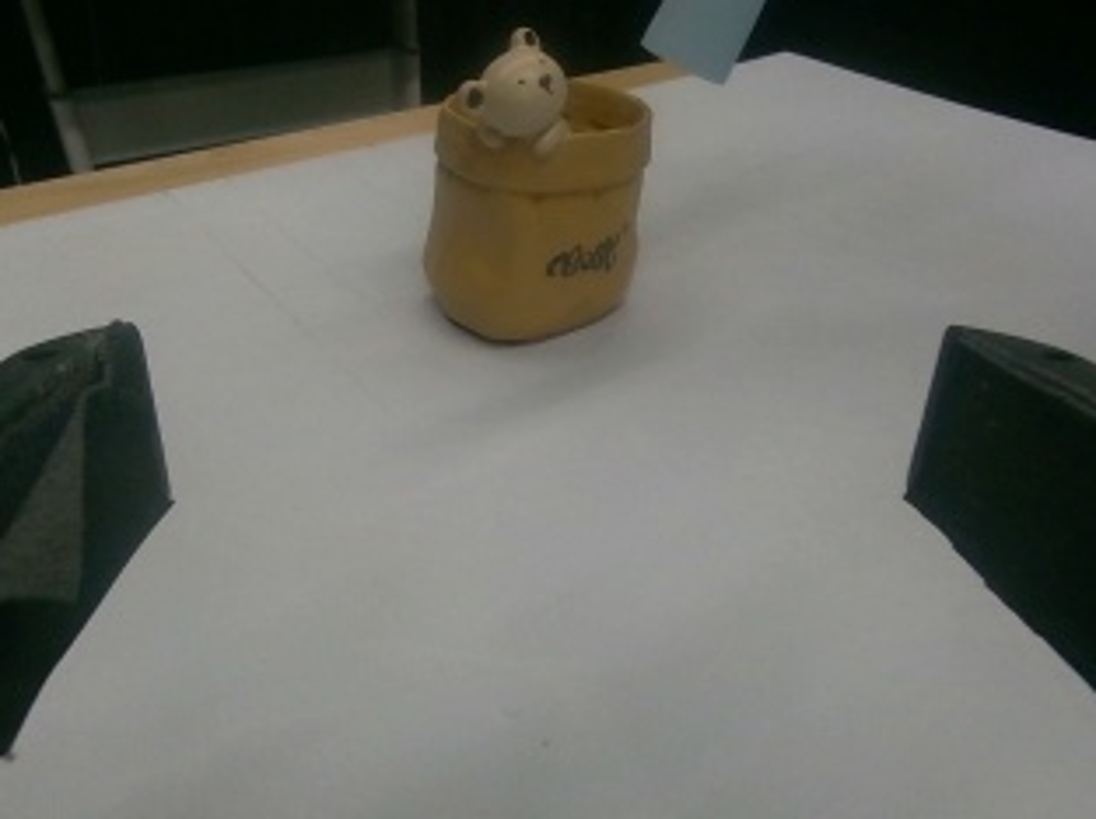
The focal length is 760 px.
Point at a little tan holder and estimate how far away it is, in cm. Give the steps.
Location: (533, 236)
Endpoints: (437, 201), (635, 220)
Size in the image = sqrt((635 - 437)^2 + (220 - 201)^2) = 199 px
Actual size: about 7.3 cm
Distance = focal length * actual size / size in the image = 760 * 7.3 / 199 = 27.9 cm
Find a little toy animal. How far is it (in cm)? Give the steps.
Location: (516, 96)
Endpoints: (483, 139), (555, 68)
Size in the image = sqrt((555 - 483)^2 + (139 - 68)^2) = 101 px
Actual size: about 3.1 cm
Distance = focal length * actual size / size in the image = 760 * 3.1 / 101 = 23.3 cm
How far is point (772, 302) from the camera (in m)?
0.321
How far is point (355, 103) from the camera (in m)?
1.786
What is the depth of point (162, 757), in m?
0.161
